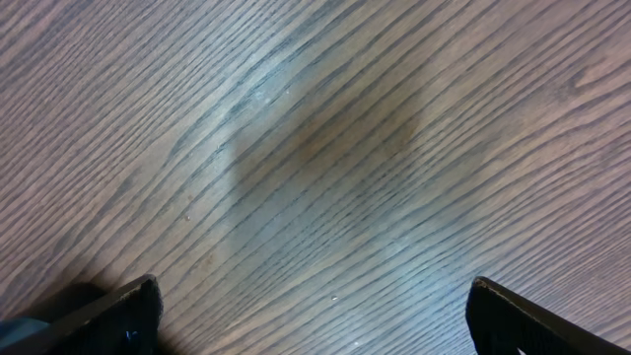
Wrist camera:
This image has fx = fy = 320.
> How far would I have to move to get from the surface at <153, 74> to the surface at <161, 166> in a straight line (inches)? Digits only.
2.1
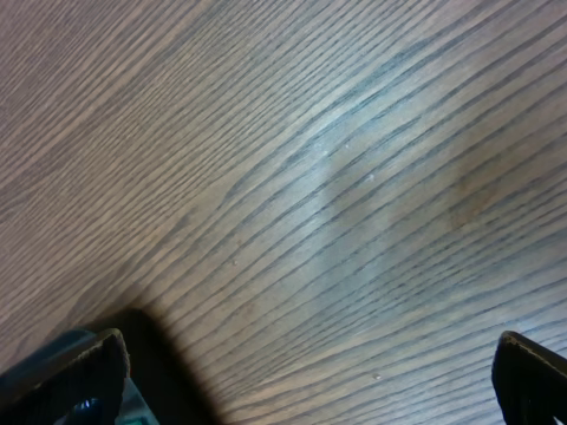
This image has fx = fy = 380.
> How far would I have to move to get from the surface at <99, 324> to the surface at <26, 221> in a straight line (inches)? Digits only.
4.0
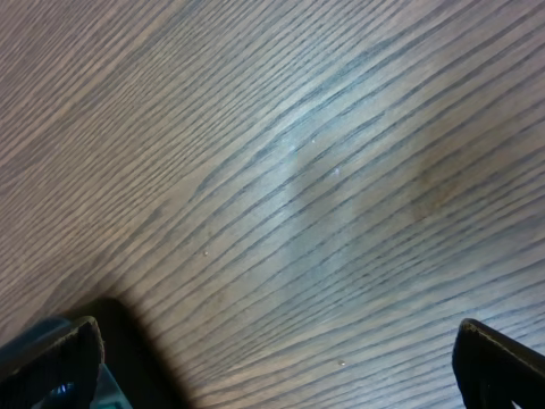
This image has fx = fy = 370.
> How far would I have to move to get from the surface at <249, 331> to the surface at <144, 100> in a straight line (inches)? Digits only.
6.3
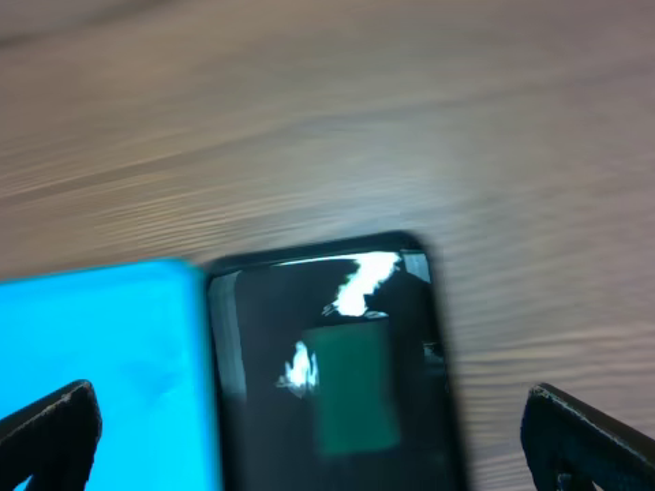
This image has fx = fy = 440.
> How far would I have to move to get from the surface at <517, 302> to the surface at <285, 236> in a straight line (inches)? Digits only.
7.7
